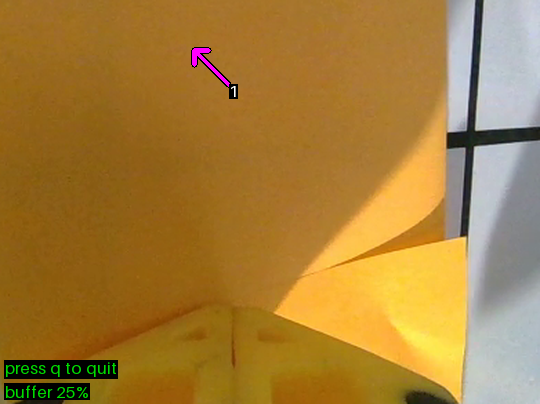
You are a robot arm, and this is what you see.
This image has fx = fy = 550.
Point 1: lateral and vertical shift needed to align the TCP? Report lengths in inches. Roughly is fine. 0 in left and 2 in up, then it's aligned.
